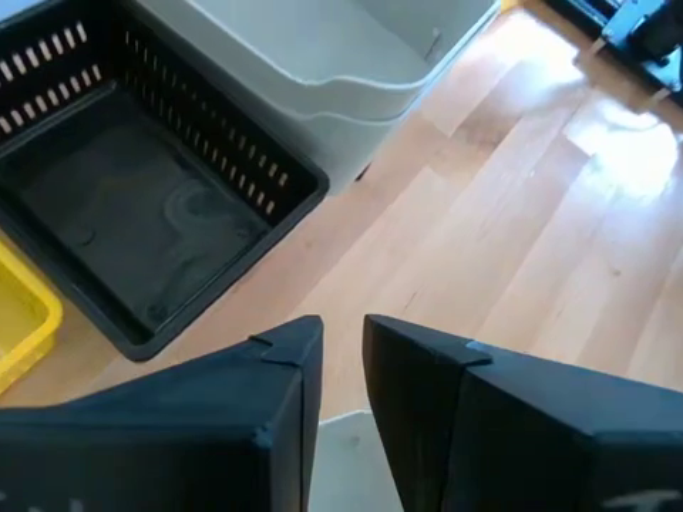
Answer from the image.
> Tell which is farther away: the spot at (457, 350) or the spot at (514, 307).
The spot at (514, 307).
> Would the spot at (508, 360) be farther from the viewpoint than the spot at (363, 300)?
Nope.
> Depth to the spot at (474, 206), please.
51.9 centimetres.
